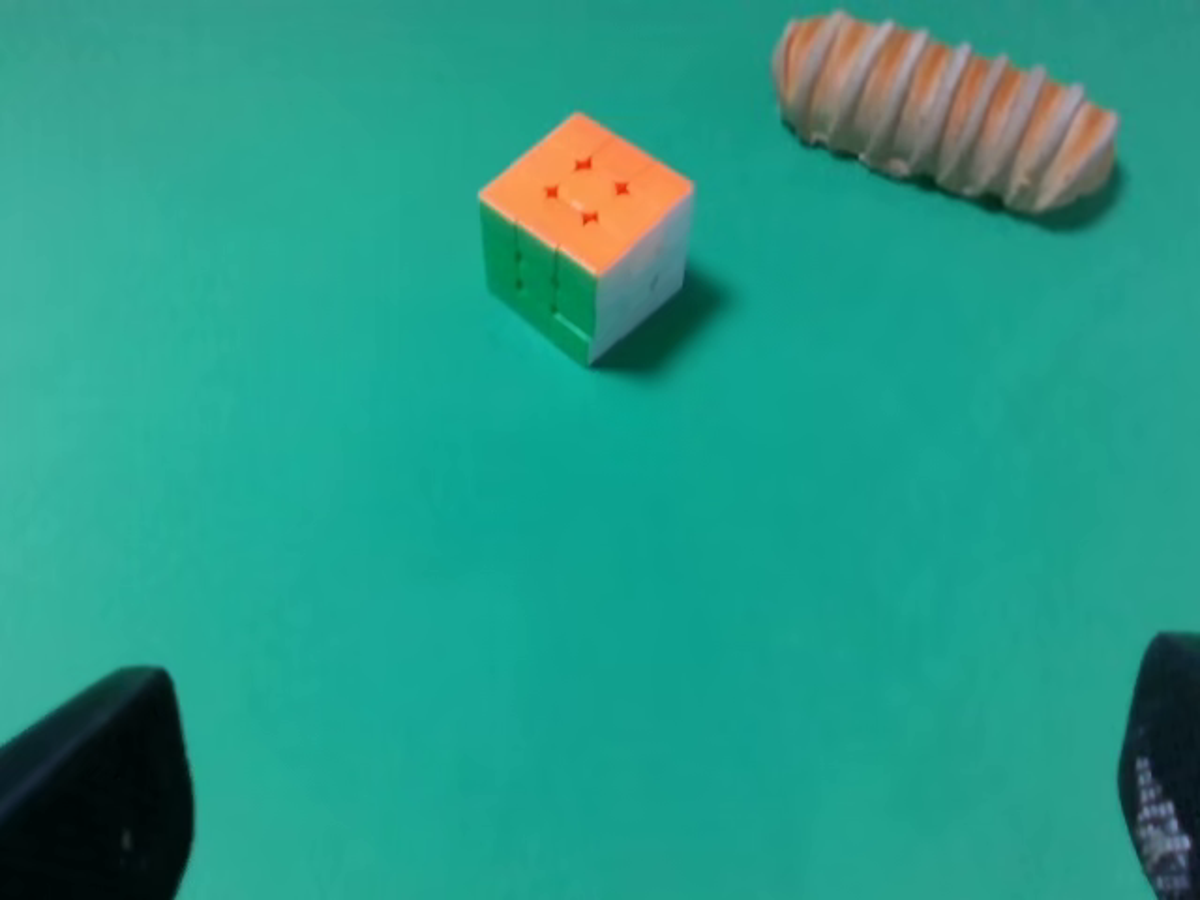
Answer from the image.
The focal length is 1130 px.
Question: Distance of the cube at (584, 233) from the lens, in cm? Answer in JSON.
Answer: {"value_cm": 39.6}

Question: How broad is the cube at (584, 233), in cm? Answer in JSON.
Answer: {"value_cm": 8.0}

